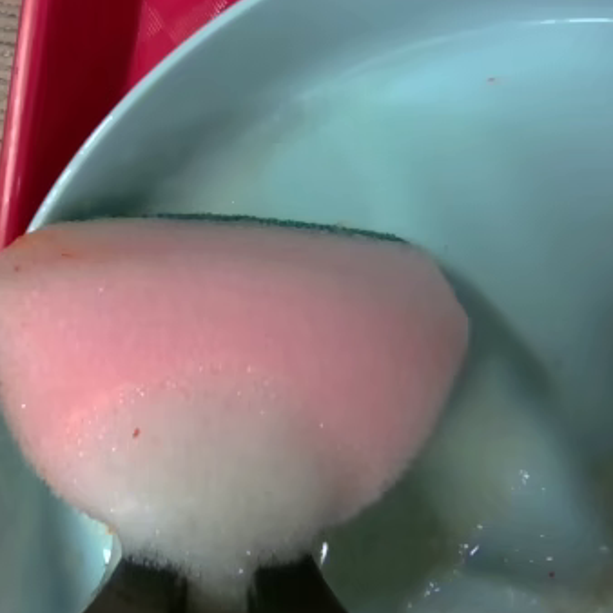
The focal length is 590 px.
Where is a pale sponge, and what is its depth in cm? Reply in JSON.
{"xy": [227, 352], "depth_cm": 7.4}
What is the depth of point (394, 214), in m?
0.10
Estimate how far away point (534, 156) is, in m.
0.09
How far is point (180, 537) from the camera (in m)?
0.07
